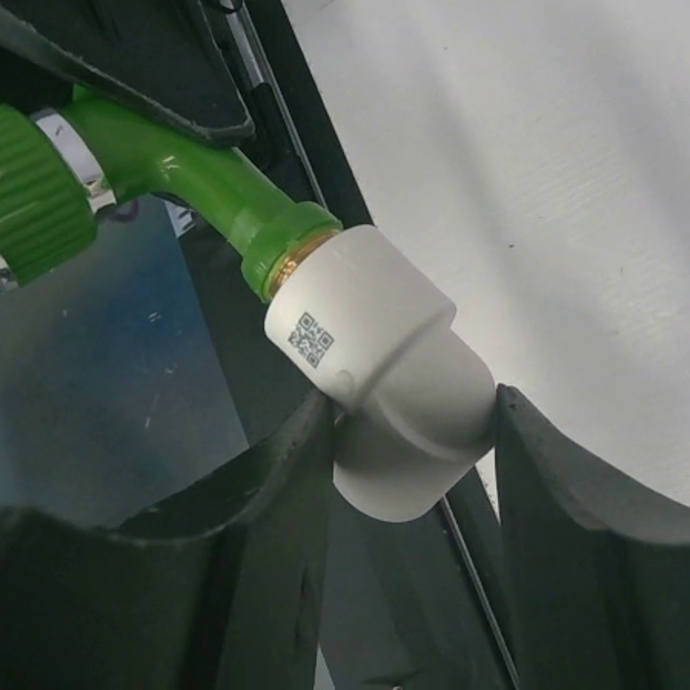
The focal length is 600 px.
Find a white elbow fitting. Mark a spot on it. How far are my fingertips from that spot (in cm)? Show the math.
Where the fingertips would meet: pixel (417, 399), depth ≈ 14.9 cm
White elbow fitting: pixel (357, 317), depth ≈ 12.5 cm
Forward = object depth - fingertip depth = 12.5 - 14.9 = -2.4 cm
Right of the fingertips ≈ -1.2 cm
Down from the fingertips ≈ -2.0 cm
Distance = sqrt(forward^2 + right^2 + down^2) = sqrt((-2.4)^2 + (-1.2)^2 + (-2.0)^2) = 3.3 cm
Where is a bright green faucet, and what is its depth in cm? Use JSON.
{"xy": [19, 183], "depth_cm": 12.3}
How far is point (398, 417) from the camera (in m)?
0.129
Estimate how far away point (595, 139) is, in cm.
35.7
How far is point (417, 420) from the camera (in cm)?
12.9
